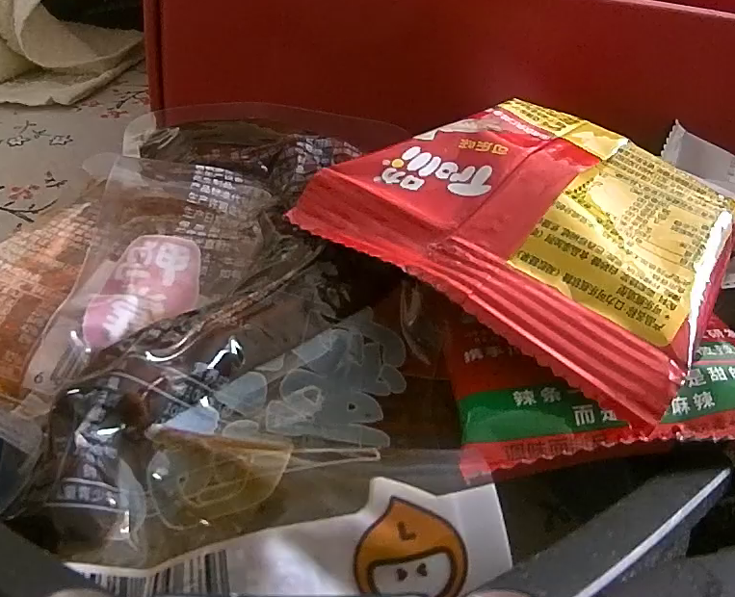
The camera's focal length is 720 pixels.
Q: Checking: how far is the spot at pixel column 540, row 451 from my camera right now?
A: I'd estimate 98 millimetres.
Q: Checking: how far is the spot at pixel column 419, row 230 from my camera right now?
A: I'd estimate 123 millimetres.
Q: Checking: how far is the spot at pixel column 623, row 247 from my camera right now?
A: I'd estimate 120 millimetres.
